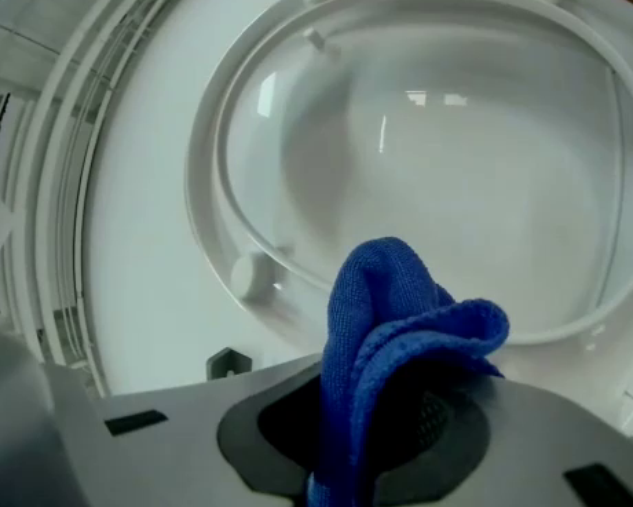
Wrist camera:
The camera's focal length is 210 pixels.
Tell me how far into the scene the spot at pixel (303,113) sits, measured from the camera. (in cm)
21.1 cm
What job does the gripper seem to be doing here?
Wiping down a white toilet
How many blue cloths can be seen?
One
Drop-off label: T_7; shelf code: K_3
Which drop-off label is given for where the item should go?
The drop-off label is T_7.
How far back from the lens is the spot seen at (209,168) in cm?
28.5 cm
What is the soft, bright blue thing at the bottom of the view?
A cloth
